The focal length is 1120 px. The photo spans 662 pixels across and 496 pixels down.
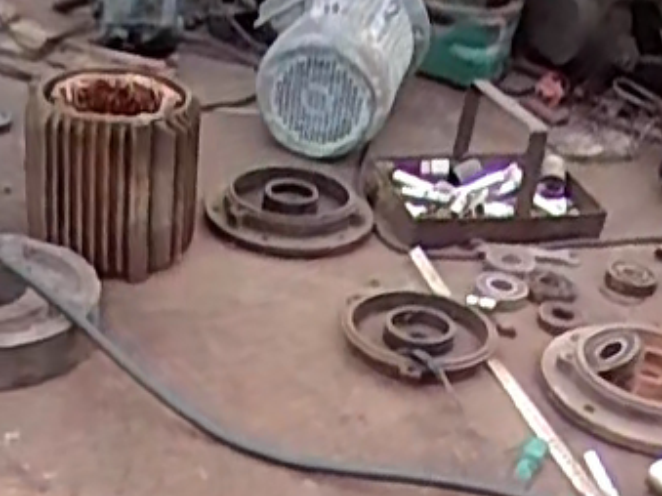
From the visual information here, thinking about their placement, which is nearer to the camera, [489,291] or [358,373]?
[358,373]

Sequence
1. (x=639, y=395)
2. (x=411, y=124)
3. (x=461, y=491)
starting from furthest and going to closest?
(x=411, y=124)
(x=639, y=395)
(x=461, y=491)

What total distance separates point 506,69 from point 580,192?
1.380 feet

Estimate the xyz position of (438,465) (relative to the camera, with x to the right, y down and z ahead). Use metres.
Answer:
(0.107, 0.217, 1.112)

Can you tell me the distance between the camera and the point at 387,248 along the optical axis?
57.18 inches

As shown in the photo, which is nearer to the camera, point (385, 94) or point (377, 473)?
point (377, 473)

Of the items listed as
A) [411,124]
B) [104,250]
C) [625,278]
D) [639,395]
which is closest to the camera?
[639,395]

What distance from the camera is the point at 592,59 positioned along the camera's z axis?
72.06 inches

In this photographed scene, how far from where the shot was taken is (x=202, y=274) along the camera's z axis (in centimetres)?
135.2

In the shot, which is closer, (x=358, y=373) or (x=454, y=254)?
(x=358, y=373)

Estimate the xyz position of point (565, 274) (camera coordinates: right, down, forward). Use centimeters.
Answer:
(29.5, 3.3, 141.5)

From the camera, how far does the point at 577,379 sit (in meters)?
1.222

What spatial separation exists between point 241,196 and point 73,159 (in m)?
0.236

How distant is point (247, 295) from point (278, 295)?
37 millimetres

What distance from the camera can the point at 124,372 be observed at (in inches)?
46.41

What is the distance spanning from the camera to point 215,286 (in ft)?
4.351

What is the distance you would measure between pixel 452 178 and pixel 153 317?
0.471m

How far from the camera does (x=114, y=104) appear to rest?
1.348 m

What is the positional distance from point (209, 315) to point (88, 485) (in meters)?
0.294

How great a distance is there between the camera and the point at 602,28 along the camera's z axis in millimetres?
1806

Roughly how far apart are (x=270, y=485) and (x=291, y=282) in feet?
1.104

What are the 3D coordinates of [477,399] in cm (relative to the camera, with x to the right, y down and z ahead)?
(15.8, 16.3, 120.8)

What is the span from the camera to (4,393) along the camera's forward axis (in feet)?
3.757
